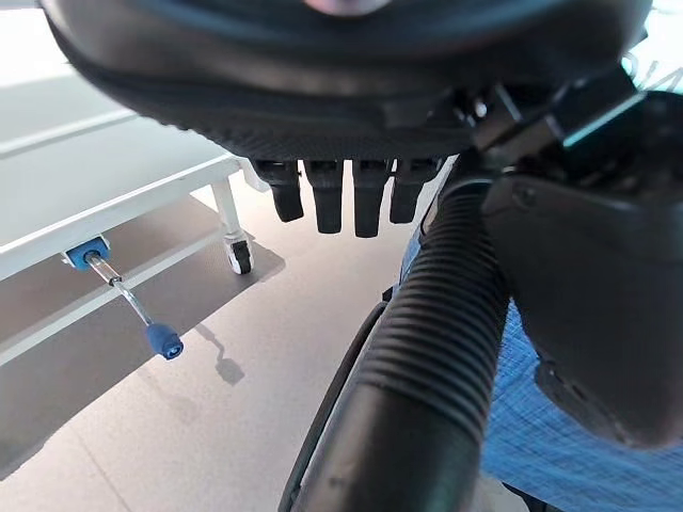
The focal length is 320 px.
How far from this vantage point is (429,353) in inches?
2.37

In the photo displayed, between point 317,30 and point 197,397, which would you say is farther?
point 197,397

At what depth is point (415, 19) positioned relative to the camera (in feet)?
0.137

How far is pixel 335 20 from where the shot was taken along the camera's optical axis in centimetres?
4.2

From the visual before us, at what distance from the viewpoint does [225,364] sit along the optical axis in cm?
52.8

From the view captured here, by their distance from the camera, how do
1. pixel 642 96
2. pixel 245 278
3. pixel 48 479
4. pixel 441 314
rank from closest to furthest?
pixel 642 96
pixel 441 314
pixel 48 479
pixel 245 278

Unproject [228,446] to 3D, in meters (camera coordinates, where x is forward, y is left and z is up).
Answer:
(0.453, 0.179, -0.250)

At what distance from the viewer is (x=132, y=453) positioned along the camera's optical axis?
1.413 feet

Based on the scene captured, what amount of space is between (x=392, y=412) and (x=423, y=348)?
1.4 centimetres

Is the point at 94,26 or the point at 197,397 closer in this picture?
the point at 94,26

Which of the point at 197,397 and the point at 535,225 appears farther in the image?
the point at 197,397

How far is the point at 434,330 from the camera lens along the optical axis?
0.063 m

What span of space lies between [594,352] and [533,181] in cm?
3.0

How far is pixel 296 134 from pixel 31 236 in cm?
40.1

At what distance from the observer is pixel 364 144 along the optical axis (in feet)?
0.215

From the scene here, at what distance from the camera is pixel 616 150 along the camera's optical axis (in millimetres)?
44

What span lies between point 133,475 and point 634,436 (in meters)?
0.548

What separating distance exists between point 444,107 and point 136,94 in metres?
0.050

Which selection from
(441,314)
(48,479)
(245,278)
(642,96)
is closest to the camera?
(642,96)

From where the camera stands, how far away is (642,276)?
0.136ft

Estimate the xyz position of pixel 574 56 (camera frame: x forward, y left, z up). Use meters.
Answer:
(0.043, -0.029, 0.028)

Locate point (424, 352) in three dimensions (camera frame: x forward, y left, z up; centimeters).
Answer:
(6.0, -1.3, -1.6)

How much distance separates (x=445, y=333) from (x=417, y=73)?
0.044 m
